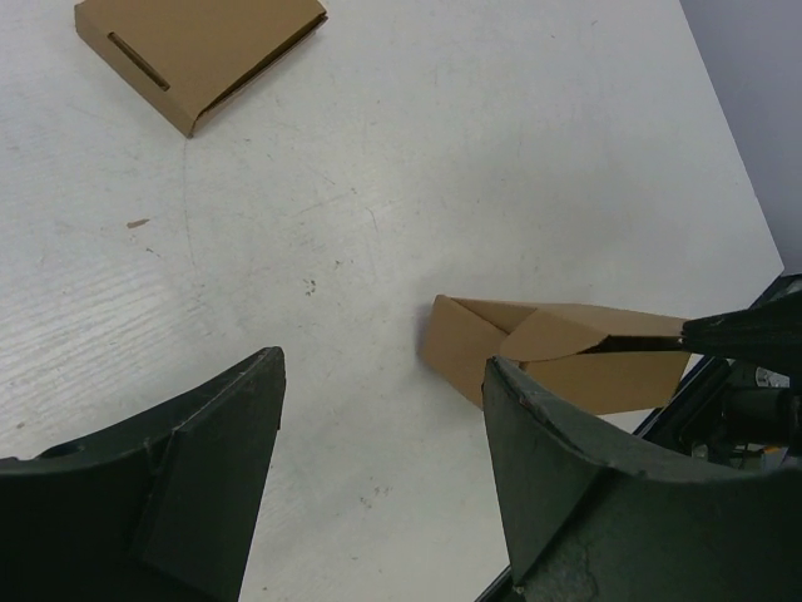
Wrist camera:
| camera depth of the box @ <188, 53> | 0.29 m |
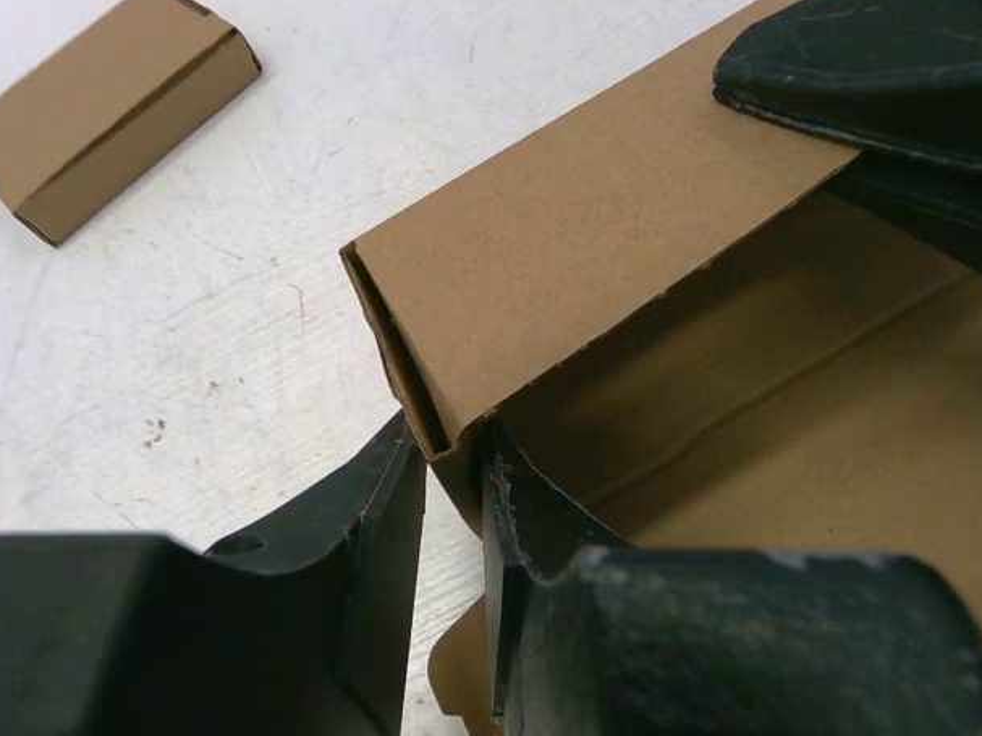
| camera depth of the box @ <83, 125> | 0.28 m |
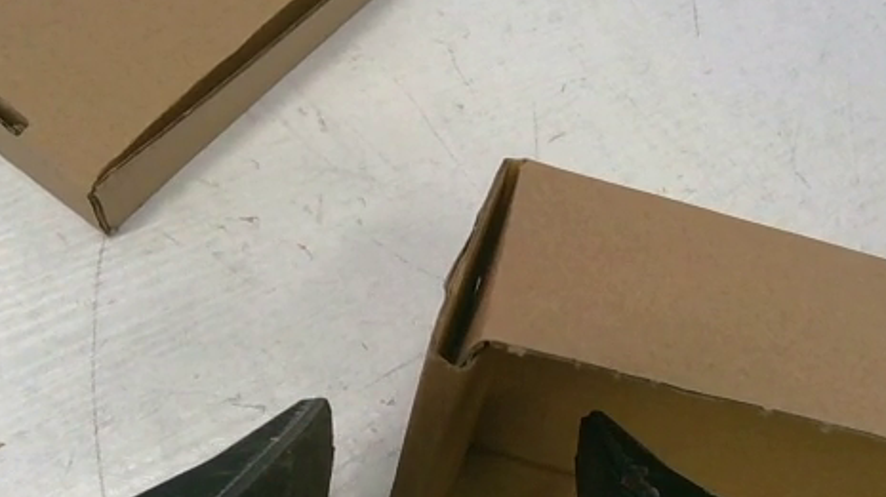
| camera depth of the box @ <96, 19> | 0.19 m |
